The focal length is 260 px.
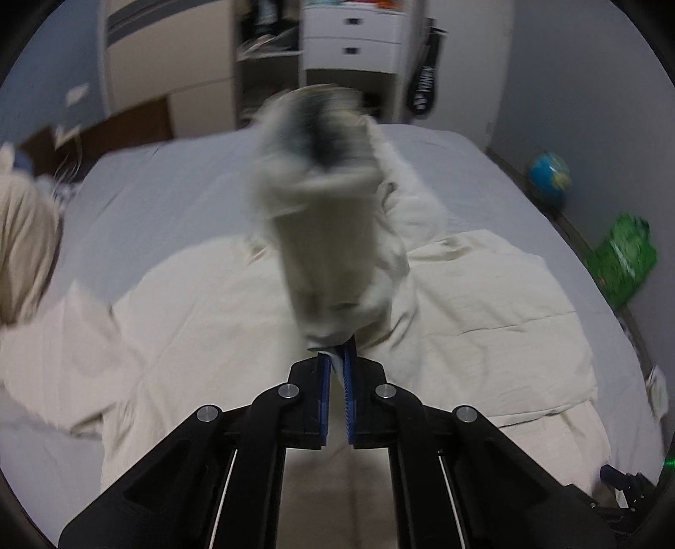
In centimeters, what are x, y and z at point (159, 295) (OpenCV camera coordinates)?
(-20.4, 2.1, 24.9)

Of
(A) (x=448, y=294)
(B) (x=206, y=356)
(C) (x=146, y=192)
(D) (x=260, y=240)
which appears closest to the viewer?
(B) (x=206, y=356)

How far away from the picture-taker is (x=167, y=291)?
0.25 metres

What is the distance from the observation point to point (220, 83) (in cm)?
101.6

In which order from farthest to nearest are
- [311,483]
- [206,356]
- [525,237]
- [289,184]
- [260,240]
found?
[525,237] → [260,240] → [206,356] → [311,483] → [289,184]

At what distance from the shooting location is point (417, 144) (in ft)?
2.20

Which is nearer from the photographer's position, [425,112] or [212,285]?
[212,285]

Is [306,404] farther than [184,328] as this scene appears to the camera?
No

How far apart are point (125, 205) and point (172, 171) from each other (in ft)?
0.56

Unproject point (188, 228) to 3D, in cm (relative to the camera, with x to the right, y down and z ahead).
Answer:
(-25.4, -8.4, 38.9)

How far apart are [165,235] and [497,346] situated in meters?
0.51

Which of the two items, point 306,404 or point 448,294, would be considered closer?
point 306,404

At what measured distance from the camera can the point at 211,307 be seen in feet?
0.82

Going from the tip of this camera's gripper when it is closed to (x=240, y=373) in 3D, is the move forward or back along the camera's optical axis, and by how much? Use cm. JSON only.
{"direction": "forward", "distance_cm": 7.8}

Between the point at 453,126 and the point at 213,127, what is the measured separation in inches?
70.50

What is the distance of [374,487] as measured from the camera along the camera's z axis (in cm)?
14.3

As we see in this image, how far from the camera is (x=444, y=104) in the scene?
1.56m

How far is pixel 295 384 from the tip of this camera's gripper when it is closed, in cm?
5.0

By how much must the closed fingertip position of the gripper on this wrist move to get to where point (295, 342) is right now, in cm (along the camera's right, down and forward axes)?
(-3.8, 2.6, 10.3)

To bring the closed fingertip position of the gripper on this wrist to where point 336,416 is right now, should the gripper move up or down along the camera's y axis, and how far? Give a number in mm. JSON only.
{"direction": "down", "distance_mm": 66}

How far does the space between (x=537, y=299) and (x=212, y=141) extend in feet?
3.09

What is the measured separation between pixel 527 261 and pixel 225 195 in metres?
0.52

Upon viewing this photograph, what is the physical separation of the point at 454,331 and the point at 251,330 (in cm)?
19.5

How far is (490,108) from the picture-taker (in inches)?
62.82

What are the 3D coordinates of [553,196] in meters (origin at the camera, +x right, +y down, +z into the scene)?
(1.182, -0.441, 0.996)

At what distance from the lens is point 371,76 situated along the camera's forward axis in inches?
55.75

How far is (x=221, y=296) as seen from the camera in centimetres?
25.9
